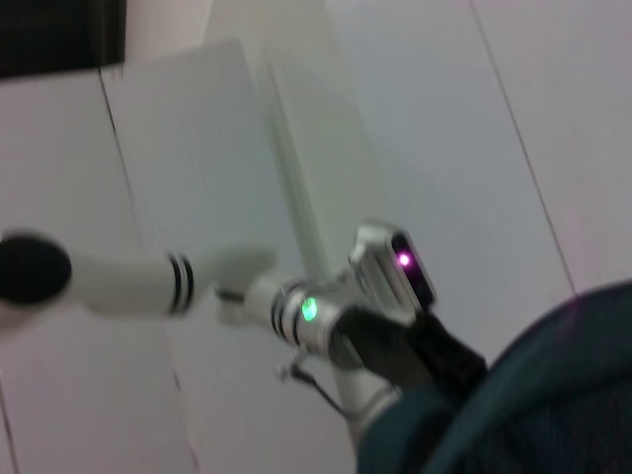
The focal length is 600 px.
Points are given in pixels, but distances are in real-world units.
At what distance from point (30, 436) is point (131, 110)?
0.758 metres

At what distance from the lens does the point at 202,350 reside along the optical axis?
1.313m

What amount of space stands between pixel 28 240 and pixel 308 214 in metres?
1.022

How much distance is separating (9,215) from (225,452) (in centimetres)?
71.3

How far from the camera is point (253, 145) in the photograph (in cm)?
142.7

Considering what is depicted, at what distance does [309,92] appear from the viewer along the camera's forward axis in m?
1.244

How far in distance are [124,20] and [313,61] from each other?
7.542 feet

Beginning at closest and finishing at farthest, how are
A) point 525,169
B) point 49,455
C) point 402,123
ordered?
point 525,169
point 402,123
point 49,455

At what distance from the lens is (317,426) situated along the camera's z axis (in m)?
1.326

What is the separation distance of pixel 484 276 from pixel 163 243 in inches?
31.91

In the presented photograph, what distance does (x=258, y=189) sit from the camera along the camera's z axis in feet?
4.623

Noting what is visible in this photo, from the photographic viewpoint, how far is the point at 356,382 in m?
1.357

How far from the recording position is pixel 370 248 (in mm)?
438

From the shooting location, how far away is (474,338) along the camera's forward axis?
35.05 inches

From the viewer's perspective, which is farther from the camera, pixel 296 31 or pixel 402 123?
pixel 296 31

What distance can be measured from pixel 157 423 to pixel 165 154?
2.003 ft

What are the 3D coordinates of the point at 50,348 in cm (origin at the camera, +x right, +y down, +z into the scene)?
(-57.2, 23.0, 127.1)

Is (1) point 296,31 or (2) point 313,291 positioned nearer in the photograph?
(2) point 313,291

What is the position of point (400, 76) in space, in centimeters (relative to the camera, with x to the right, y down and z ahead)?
(11.9, -24.8, 91.6)

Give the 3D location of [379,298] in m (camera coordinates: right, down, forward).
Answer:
(0.042, 0.044, 0.436)

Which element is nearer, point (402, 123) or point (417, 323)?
point (417, 323)

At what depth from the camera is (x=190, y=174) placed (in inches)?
55.79

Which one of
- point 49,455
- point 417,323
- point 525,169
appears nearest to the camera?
point 417,323
